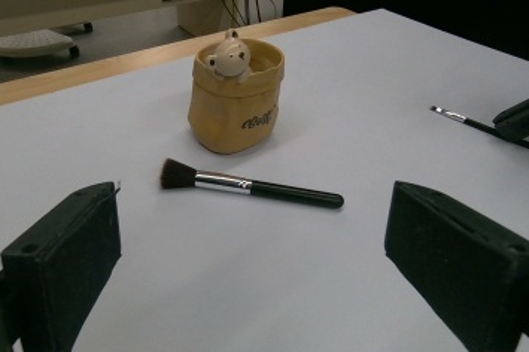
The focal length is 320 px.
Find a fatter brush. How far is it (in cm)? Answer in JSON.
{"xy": [249, 184], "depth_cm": 26.1}
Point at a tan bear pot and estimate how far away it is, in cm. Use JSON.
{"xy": [236, 96], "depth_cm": 25.8}
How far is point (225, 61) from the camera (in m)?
0.231
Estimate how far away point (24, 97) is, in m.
0.395
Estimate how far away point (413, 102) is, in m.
0.376
